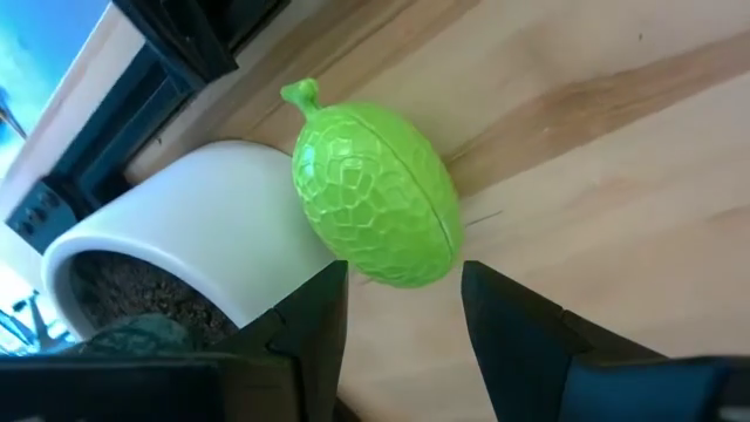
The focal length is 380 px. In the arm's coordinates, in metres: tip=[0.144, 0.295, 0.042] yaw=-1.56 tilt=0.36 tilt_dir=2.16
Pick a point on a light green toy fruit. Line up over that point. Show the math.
Light green toy fruit: at (376, 191)
Spot straight below the gripper: (420, 261)
Offset right in the image ≈ -0.015 m
Offset up in the image ≈ 0.021 m
Image right, in the arm's axes = (cos(yaw), sin(yaw)) = (cos(-1.56), sin(-1.56)) = (0.011, -1.000)
Image up, in the arm's axes = (-sin(yaw), cos(yaw)) = (1.000, 0.011)
Move = offset right · image right + offset up · image up = -0.015 · (0.011, -1.000) + 0.021 · (1.000, 0.011) = (0.021, 0.015) m
New position = tip + move = (0.144, 0.295) + (0.021, 0.015) = (0.165, 0.310) m
Length of the move = √(0.021² + 0.015²) = 0.026 m
Lined up before the move (within 0.02 m)? 0.026 ≥ 0.02, so no
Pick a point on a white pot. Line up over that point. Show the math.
White pot: at (209, 220)
Spot straight below the gripper: (420, 261)
Offset right in the image ≈ -0.066 m
Offset up in the image ≈ 0.010 m
Image right, in the arm's axes = (cos(yaw), sin(yaw)) = (cos(-1.56), sin(-1.56)) = (0.011, -1.000)
Image up, in the arm's axes = (-sin(yaw), cos(yaw)) = (1.000, 0.011)
Move = offset right · image right + offset up · image up = -0.066 · (0.011, -1.000) + 0.010 · (1.000, 0.011) = (0.009, 0.066) m
New position = tip + move = (0.144, 0.295) + (0.009, 0.066) = (0.153, 0.361) m
Length of the move = √(0.009² + 0.066²) = 0.067 m
Lined up before the move (within 0.02 m)? 0.067 ≥ 0.02, so no
